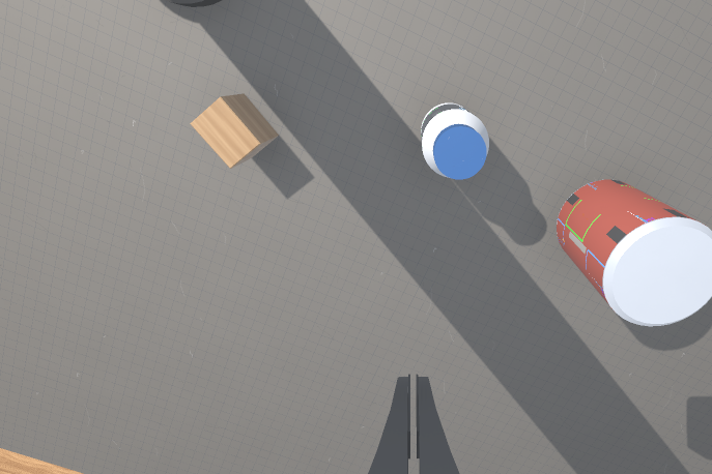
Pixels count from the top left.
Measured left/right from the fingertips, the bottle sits 2.4 cm to the right.
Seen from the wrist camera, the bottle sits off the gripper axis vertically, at 6.1 cm up.
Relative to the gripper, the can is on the right.
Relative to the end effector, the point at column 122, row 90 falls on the left.
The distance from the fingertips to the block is 23.3 cm.
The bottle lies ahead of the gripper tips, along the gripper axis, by 13.2 cm.
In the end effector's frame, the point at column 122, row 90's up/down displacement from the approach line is 8.0 cm up.
